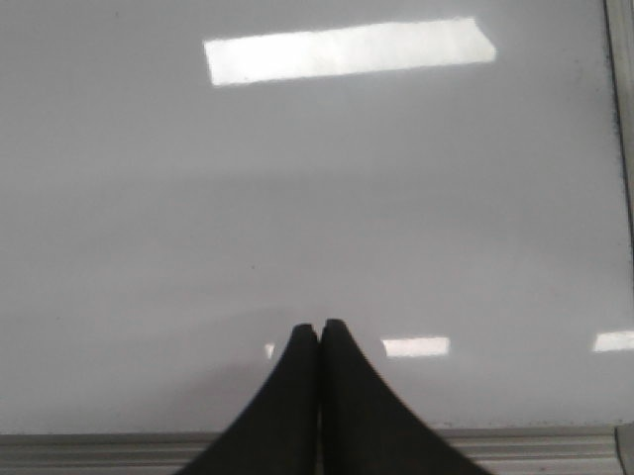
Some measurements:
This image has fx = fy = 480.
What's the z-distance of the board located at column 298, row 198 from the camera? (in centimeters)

16.3 centimeters

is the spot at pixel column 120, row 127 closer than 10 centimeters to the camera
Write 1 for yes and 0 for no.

0

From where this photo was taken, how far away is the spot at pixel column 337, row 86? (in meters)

0.167 meters

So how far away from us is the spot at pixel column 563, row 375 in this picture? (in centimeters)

15.6 centimeters

